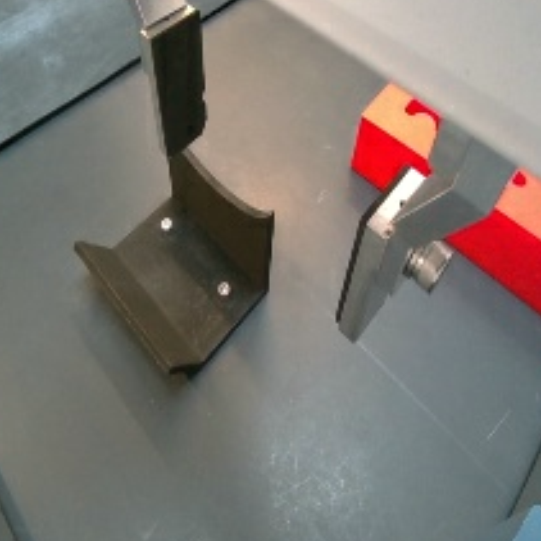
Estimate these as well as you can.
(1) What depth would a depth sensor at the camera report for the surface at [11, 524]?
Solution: 24.8 centimeters
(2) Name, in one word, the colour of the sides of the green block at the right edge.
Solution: Red
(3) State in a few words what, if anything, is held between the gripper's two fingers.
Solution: Nothing between the fingers
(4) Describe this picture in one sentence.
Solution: A robot gripper's two fingers are seen above a grey surface with a dark, curved-edged bracket-like part on it and a red block with a lighter top at the right.
